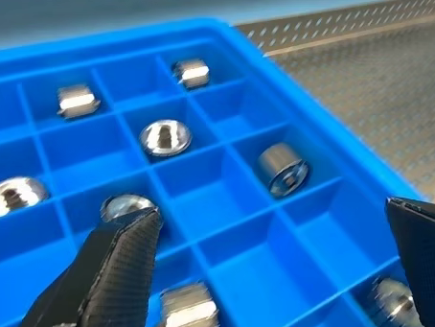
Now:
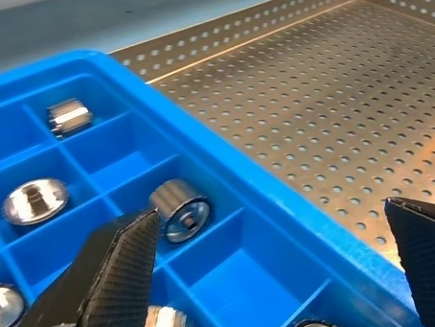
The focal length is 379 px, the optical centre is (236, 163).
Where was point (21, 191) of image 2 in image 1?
[157, 126]
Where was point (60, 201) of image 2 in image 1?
[184, 142]
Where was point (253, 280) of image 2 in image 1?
[335, 240]
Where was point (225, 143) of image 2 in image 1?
[335, 120]
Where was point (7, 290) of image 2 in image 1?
[147, 200]
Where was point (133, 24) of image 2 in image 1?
[238, 2]
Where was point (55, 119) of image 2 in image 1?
[181, 73]
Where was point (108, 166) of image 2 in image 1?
[216, 123]
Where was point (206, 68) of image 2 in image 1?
[303, 55]
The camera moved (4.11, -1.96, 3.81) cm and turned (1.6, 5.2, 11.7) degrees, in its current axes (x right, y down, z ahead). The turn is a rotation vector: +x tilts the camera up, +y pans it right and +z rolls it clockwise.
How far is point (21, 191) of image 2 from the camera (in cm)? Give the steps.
In image 1: (157, 126)
Lens distortion: small
Corrected for the turn = (157, 126) rotated by (-1.6, -5.2, -11.7) degrees = (116, 157)
Disparity in x = 116 - 21 = 95 px
Pixels from centre = 116 - 236 = -120 px
Depth = (focal length × move right - pixels from centre × move ahead) / disparity = (379 × 4.11 - (-120) × 3.81) / 95 = (1557.69 - (-457.2)) / 95 = 2014.89 / 95 = 21.2 cm
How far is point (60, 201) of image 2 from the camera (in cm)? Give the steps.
In image 1: (184, 142)
Lens distortion: small
Corrected for the turn = (184, 142) rotated by (-1.6, -5.2, -11.7) degrees = (147, 167)
Disparity in x = 147 - 60 = 87 px
Pixels from centre = 147 - 236 = -89 px
Depth = (focal length × move right - pixels from centre × move ahead) / disparity = (379 × 4.11 - (-89) × 3.81) / 87 = (1557.69 - (-339.09)) / 87 = 1896.78 / 87 = 21.8 cm
